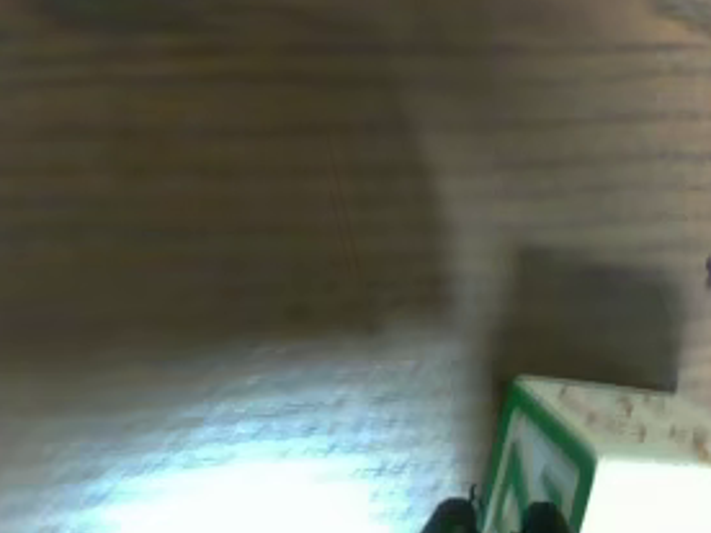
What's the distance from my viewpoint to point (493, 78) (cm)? The depth is 11.5 centimetres.
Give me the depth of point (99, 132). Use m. I'd say 0.108 metres.
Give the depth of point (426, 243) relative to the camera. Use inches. 4.6 inches, roughly.
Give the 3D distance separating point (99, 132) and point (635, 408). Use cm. roughly 8.1 centimetres
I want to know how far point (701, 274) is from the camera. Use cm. It's 12.7 centimetres away.
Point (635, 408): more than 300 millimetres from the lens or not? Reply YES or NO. NO.
